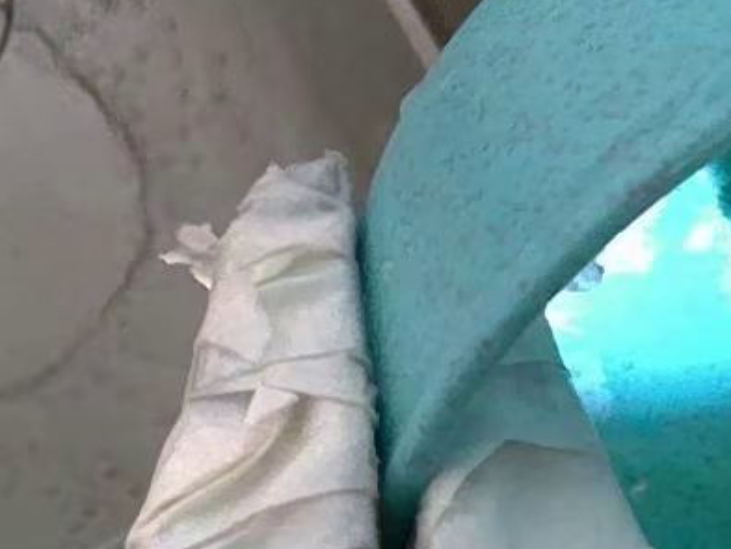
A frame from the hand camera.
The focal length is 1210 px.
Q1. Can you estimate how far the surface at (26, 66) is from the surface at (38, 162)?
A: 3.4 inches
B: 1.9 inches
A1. B

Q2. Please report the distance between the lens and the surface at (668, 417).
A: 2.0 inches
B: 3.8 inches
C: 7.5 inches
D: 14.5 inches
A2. C

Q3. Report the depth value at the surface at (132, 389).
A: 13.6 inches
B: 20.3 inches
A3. B

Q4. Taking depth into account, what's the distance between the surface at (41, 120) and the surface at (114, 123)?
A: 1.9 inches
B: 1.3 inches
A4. B

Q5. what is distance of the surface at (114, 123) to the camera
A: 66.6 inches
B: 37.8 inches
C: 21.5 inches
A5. C

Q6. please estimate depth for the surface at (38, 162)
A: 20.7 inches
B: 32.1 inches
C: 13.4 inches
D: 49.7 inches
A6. A

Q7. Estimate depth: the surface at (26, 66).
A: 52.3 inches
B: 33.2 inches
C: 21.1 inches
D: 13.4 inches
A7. C

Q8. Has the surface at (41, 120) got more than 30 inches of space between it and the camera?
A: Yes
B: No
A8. B

